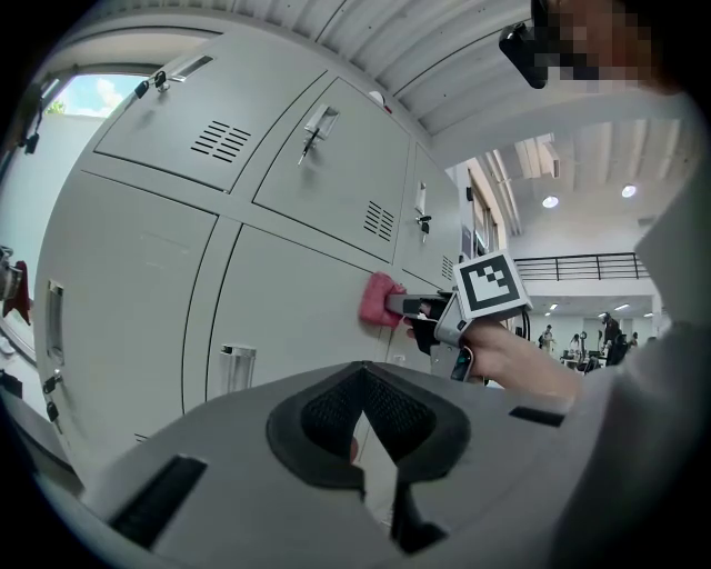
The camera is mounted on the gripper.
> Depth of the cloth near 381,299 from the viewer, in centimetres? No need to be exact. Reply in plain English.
Seen from the camera, the cloth near 381,299 lies at a depth of 27 cm.
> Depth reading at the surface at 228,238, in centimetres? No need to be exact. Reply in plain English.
The distance between the lens and the surface at 228,238 is 17 cm.
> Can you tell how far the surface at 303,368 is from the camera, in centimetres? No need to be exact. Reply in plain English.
In camera coordinates, the surface at 303,368 has a depth of 22 cm.
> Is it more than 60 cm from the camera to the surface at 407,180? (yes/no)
no
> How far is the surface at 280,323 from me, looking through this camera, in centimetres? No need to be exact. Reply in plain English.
From the lens, the surface at 280,323 is about 20 cm away.
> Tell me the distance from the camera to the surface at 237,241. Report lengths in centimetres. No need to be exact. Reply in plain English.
Seen from the camera, the surface at 237,241 lies at a depth of 17 cm.
